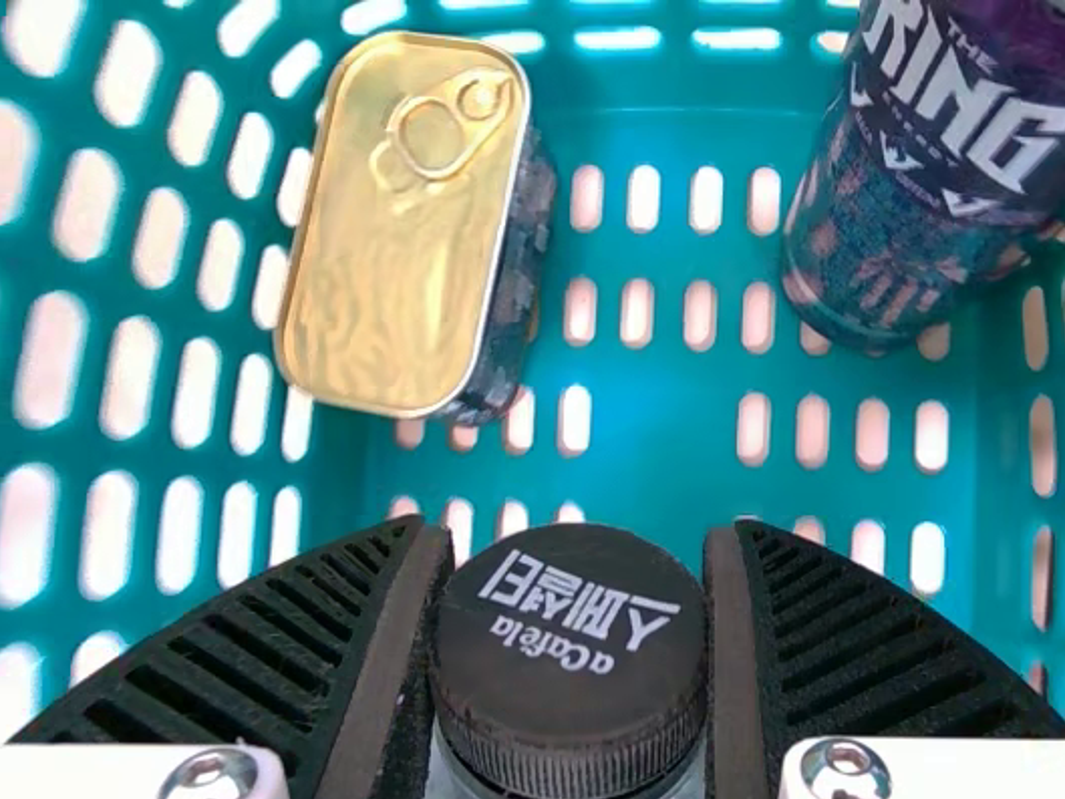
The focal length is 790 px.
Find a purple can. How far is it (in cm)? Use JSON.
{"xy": [919, 192], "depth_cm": 13.9}
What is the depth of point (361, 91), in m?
0.209
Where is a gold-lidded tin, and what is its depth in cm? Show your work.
Position in the image: (393, 232)
Edge pixels: (304, 204), (545, 252)
Apparent size = sqrt((545 - 304)**2 + (252 - 204)**2) = 246 px
True size ~ 6.7 cm
Distance from the camera = focal length * true size / apparent size = 790 * 6.7 / 246 = 21.5 cm
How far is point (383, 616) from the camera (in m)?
0.098
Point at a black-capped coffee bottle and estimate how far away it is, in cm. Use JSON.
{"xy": [568, 655], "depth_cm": 10.3}
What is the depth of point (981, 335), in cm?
23.7
